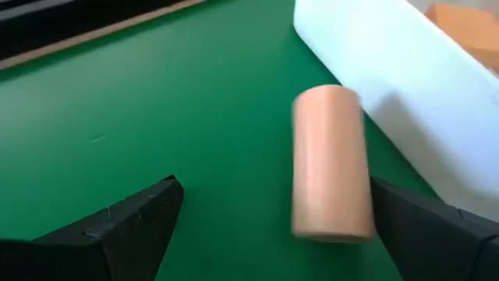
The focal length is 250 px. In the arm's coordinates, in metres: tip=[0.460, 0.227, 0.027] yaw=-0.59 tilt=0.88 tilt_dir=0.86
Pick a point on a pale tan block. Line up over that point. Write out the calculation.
Pale tan block: pixel (331, 159)
Where the gripper would land: (272, 190)
Error right in the image ≈ 0.016 m
Error up in the image ≈ 0.002 m
Image right, in the arm's axes = (cos(yaw), sin(yaw)) = (cos(-0.59), sin(-0.59)) = (0.831, -0.556)
Image up, in the arm's axes = (-sin(yaw), cos(yaw)) = (0.556, 0.831)
Move = error right · image right + error up · image up = 0.016 · (0.831, -0.556) + 0.002 · (0.556, 0.831) = (0.014, -0.007) m
Target = tip + move = (0.460, 0.227) + (0.014, -0.007) = (0.474, 0.220) m
Length of the move = √(0.014² + (-0.007)²) = 0.016 m
Lined up already (within 0.02 m)? 0.016 < 0.02, so yes
